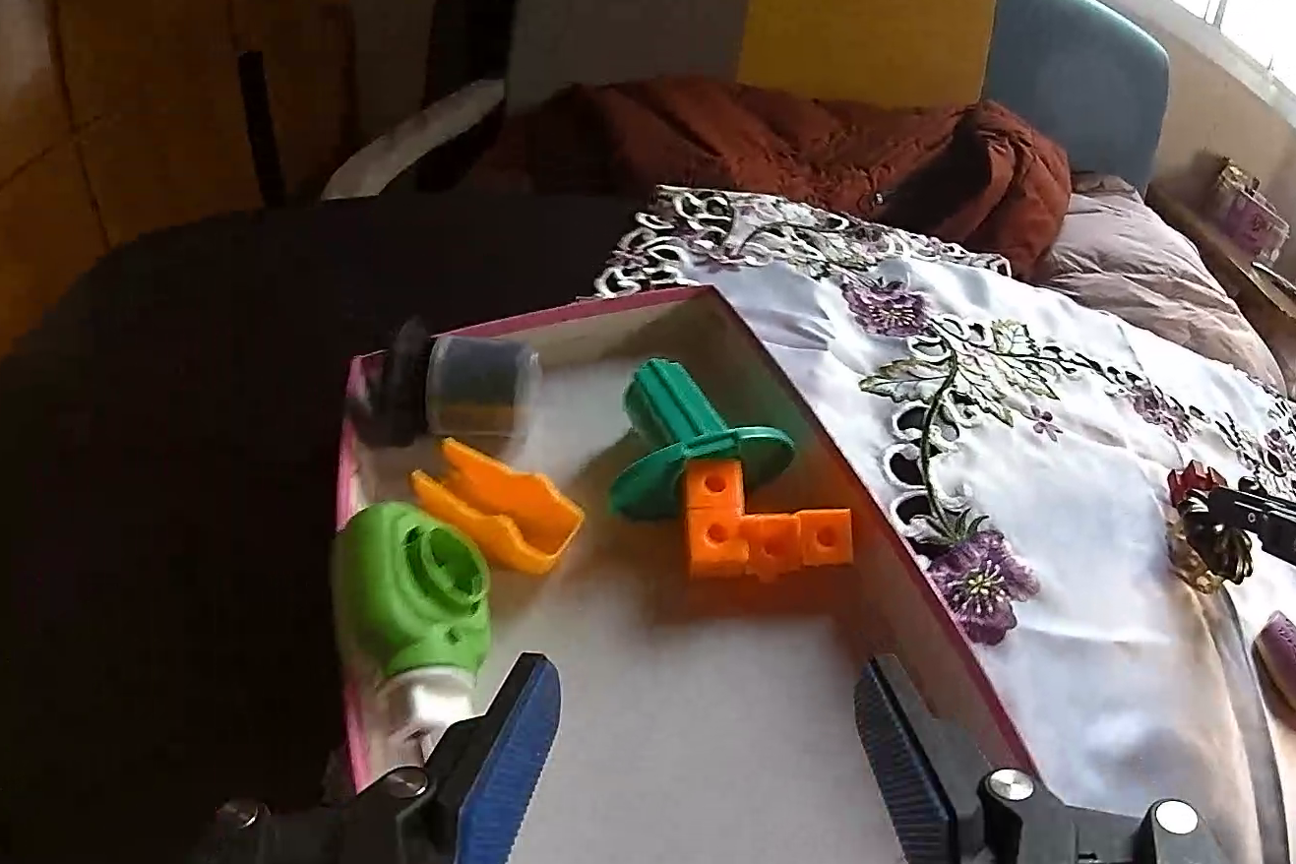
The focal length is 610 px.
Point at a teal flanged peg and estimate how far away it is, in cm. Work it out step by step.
Location: (672, 416)
Edges: (644, 519), (717, 410)
Size in the image = √((717 - 644)² + (519 - 410)²) = 131 px
Actual size ≈ 5.0 cm
Depth = focal length · actual size / size in the image = 610 · 5.0 / 131 = 23.3 cm
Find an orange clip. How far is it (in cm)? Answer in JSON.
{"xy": [514, 514], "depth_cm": 20.8}
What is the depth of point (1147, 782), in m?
0.182
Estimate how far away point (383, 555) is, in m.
0.159
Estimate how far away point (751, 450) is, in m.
0.229
